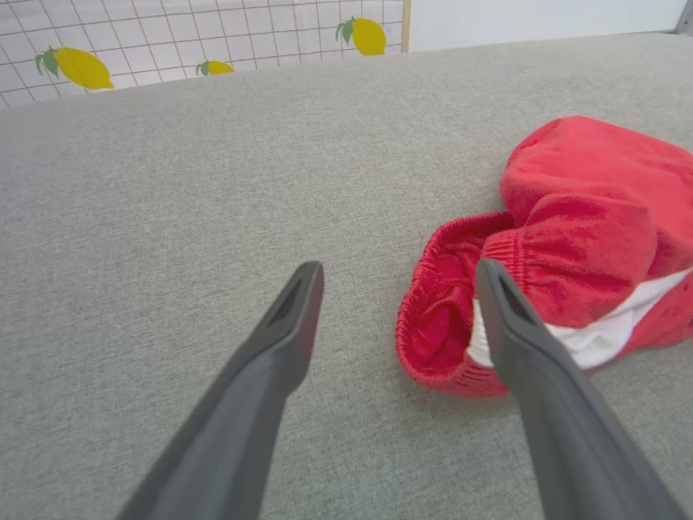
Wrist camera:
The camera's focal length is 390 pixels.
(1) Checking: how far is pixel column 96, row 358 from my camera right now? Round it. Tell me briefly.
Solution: About 19 cm from the camera.
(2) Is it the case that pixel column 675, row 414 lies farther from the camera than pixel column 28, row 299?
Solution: No
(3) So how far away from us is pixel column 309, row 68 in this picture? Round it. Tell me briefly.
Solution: Looks like 39 cm.
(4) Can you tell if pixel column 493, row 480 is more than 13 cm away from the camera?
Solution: Yes
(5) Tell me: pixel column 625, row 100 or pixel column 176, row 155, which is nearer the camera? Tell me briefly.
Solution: Looks like pixel column 176, row 155.
